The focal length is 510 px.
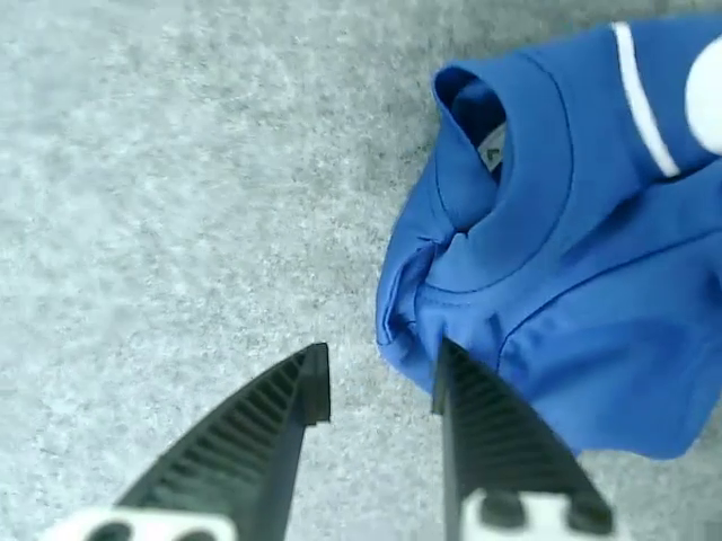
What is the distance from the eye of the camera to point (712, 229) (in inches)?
6.34

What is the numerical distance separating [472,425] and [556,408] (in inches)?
4.37

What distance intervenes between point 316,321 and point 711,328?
0.487 ft

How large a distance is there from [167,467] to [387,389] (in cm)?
14.6

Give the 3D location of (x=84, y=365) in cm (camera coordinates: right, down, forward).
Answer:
(-12.9, 4.4, 23.9)

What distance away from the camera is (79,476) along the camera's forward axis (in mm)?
256

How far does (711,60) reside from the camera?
14.8cm

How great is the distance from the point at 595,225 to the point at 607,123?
3.1cm

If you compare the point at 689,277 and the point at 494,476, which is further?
the point at 689,277

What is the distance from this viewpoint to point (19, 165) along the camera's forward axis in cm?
21.8

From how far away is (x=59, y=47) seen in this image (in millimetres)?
203

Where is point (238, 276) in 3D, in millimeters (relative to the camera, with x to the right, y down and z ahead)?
(-52, 2, 220)

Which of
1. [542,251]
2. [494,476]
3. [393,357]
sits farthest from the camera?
[393,357]

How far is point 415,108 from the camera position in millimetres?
194

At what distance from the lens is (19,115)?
0.696ft

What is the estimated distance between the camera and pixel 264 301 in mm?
222

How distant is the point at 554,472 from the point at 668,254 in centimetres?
11.5

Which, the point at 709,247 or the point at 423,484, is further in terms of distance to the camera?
the point at 423,484

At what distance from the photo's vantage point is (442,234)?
0.564 feet

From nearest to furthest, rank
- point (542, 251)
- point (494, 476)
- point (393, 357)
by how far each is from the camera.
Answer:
point (494, 476), point (542, 251), point (393, 357)

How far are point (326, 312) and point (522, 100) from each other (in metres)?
0.115

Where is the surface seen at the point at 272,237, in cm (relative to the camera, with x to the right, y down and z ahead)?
(-3.6, -1.4, 21.3)
